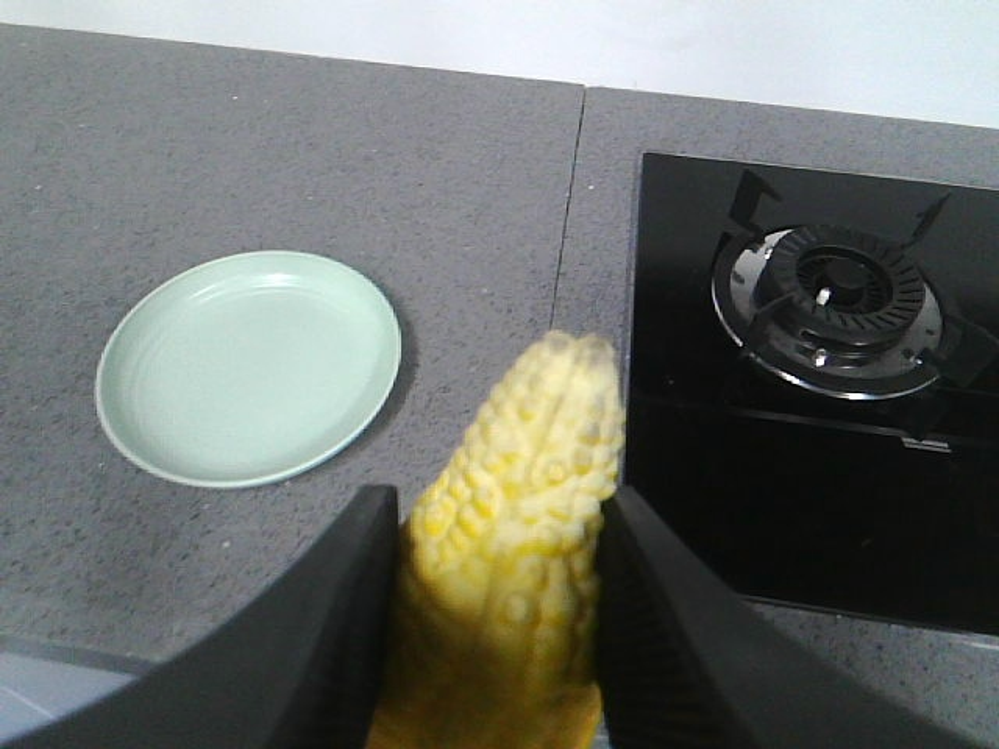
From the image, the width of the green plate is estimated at 0.198 m.
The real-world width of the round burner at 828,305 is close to 0.165 m.
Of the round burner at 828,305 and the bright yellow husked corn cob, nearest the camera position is the bright yellow husked corn cob.
